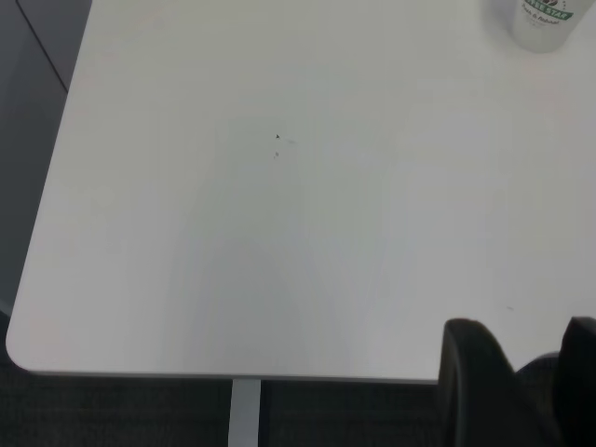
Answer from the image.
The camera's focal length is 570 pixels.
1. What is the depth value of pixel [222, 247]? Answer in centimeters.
51.1
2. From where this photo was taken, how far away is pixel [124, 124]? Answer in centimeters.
56.7
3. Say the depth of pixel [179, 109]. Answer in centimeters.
57.5
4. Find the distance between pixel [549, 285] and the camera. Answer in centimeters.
49.5
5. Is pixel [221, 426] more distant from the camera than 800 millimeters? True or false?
true
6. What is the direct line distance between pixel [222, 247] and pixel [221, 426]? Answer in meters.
0.830
